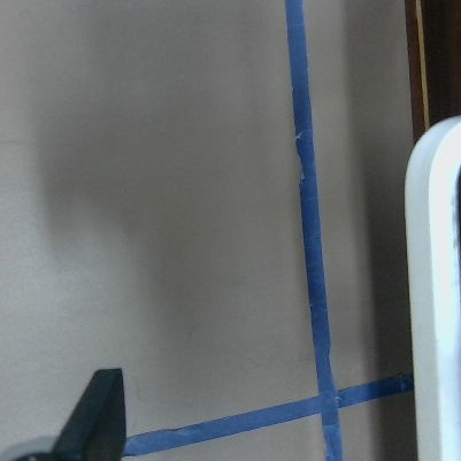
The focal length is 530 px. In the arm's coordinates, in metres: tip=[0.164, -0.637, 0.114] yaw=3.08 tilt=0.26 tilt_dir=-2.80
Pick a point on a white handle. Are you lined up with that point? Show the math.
White handle: at (439, 155)
Where the gripper would land: (213, 297)
Error right in the image: about 0.040 m
Error up in the image: about 0.066 m
Image right, in the arm's axes = (cos(yaw), sin(yaw)) = (cos(3.08), sin(3.08)) = (-0.998, 0.062)
Image up, in the arm's axes = (-sin(yaw), cos(yaw)) = (-0.062, -0.998)
Move = error right * image right + error up * image up = 0.040 * (-0.998, 0.062) + 0.066 * (-0.062, -0.998) = (-0.044, -0.063) m
Goal = tip + move = (0.164, -0.637) + (-0.044, -0.063) = (0.120, -0.700) m
Length of the move = sqrt((-0.044)^2 + (-0.063)^2) = 0.077 m
Lined up (within 0.02 m)? 0.077 >= 0.02, so no
